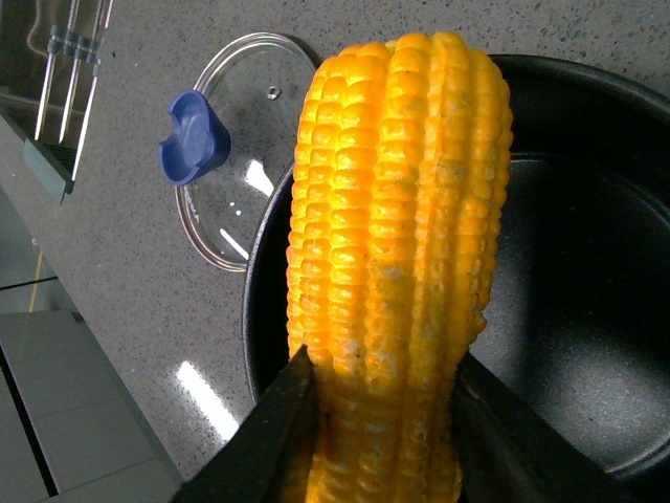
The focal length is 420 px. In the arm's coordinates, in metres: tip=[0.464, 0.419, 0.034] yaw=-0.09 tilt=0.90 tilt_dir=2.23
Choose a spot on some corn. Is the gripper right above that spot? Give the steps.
Corn: pixel (401, 175)
Spot straight below the gripper: (368, 350)
Offset right in the image ≈ 0.017 m
Offset up in the image ≈ 0.037 m
Image right, in the arm's axes = (cos(yaw), sin(yaw)) = (cos(-0.09), sin(-0.09)) = (0.996, -0.090)
Image up, in the arm's axes = (-sin(yaw), cos(yaw)) = (0.090, 0.996)
Move = offset right · image right + offset up · image up = 0.017 · (0.996, -0.090) + 0.037 · (0.090, 0.996) = (0.020, 0.035) m
Goal = tip + move = (0.464, 0.419) + (0.020, 0.035) = (0.484, 0.454) m
Distance to move = √(0.020² + 0.035²) = 0.040 m
Lined up (within 0.02 m)? 0.040 ≥ 0.02, so no
